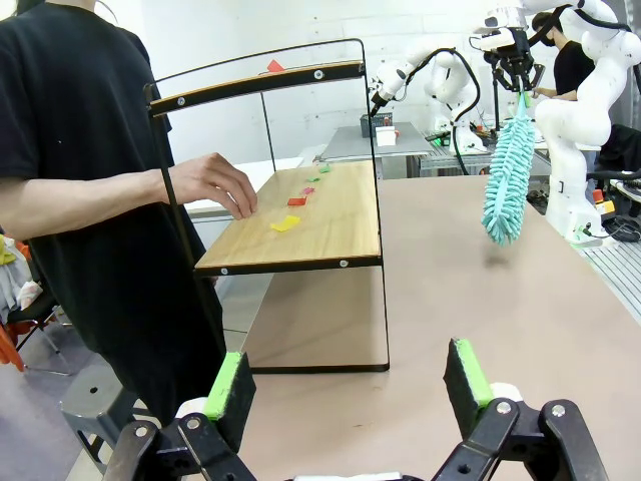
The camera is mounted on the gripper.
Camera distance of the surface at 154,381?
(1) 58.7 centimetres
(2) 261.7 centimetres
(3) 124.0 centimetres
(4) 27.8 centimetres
1
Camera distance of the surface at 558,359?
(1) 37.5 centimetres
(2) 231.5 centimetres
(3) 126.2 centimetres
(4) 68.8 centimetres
1
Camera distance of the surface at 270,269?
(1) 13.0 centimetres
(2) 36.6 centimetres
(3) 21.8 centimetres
2
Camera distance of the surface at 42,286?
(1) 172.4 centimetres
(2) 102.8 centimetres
1
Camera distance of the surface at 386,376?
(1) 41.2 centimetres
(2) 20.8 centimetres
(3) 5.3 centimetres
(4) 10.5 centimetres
1
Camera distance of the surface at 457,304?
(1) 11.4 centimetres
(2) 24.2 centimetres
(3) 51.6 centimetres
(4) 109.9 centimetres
3
